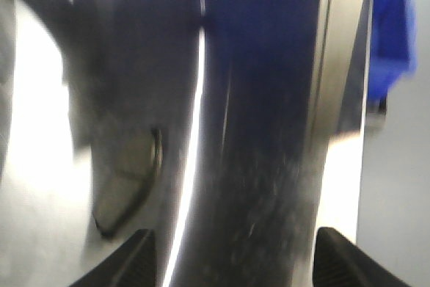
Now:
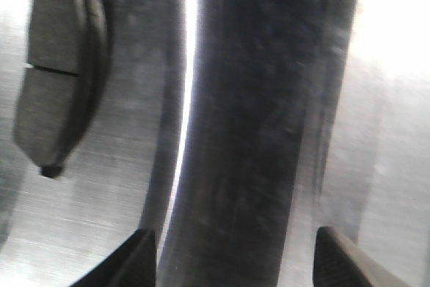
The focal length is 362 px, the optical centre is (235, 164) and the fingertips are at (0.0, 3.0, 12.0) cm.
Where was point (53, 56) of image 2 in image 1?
[133, 169]
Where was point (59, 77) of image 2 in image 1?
[130, 180]
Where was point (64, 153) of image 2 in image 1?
[120, 223]
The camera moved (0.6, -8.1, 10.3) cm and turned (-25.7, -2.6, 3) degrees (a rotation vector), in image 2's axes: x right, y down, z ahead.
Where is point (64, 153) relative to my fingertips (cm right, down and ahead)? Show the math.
Same point in image 1: (120, 223)
Lens distortion: small
Without the rotation = (120, 223) rotated by (25.7, 2.6, -3) degrees = (134, 63)
Shift in y = 63 − 153 = -90 px
Pixels from centre = 63 − 164 = -101 px
Depth = (focal length × move down − pixels from centre × move ahead) ÷ shift = (362 × (-8.1) − (-101) × 10.3) ÷ (-90) = (-2932.2 − (-1040.3)) ÷ (-90) = -1891.9 ÷ (-90) = 21.0 cm
Right of the camera = (x − centre x) × depth ÷ focal length = (64 − 235) × 21.0 ÷ 362 = -9.9 cm
Down from the camera = (y − centre y) × depth ÷ focal length = (153 − 164) × 21.0 ÷ 362 = -0.6 cm
Offset = (right, down, depth) − fingertips = (-9.9, -0.6, 21.0) − (0.0, 3.0, 12.0) = (-9.9, -3.6, 9.0) cm
Would the fingertips close on that exact spot? no
